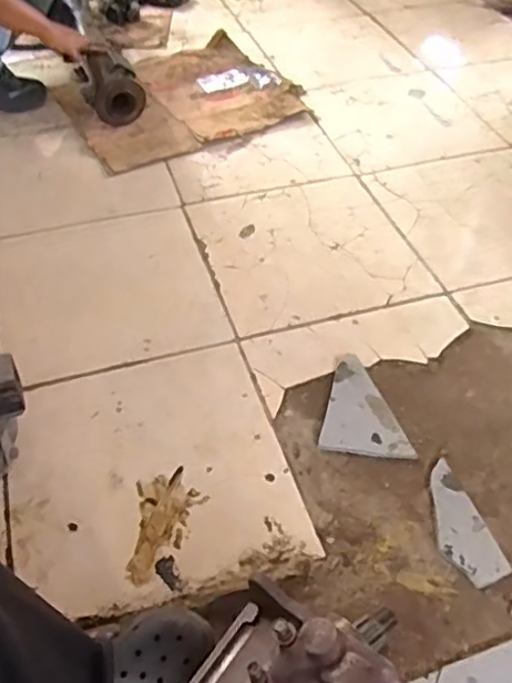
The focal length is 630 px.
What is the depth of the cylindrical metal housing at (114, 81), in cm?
157.1
